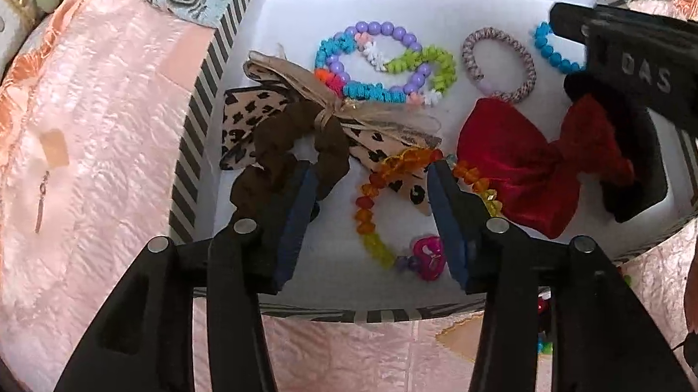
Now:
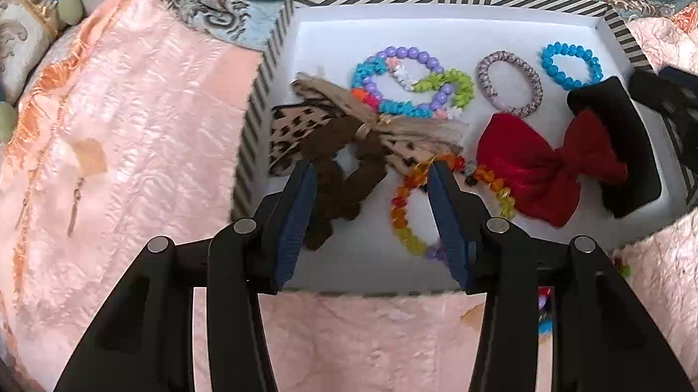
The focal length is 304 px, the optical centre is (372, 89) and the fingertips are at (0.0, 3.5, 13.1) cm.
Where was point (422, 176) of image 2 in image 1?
[392, 172]
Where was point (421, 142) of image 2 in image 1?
[391, 132]
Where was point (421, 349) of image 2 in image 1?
[390, 370]
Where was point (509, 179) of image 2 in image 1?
[496, 177]
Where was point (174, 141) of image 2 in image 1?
[126, 131]
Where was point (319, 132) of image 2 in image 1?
[275, 119]
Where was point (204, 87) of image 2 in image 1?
[160, 71]
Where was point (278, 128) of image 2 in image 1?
[231, 115]
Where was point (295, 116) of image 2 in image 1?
[249, 101]
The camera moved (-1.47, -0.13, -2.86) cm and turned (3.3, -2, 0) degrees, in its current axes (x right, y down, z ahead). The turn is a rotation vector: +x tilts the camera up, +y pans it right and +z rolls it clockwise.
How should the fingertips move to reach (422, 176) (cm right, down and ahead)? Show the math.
Match in image 1: (392, 172)
Lens distortion: too large to triangulate
Depth by eye ≈ 17.4 cm
Right of the camera ≈ 3.0 cm
Down from the camera ≈ 5.1 cm
Offset = (right, down, depth) - fingertips = (3.0, 5.1, 17.4) - (0.0, 3.5, 13.1) = (3.0, 1.6, 4.3) cm
Between the fingers? no
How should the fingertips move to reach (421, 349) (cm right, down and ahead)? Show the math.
Match in image 1: (390, 370)
Lens distortion: too large to triangulate
Depth by eye ≈ 11.8 cm
Right of the camera ≈ 2.6 cm
Down from the camera ≈ 14.0 cm
Offset = (right, down, depth) - fingertips = (2.6, 14.0, 11.8) - (0.0, 3.5, 13.1) = (2.6, 10.5, -1.3) cm
Between the fingers? no
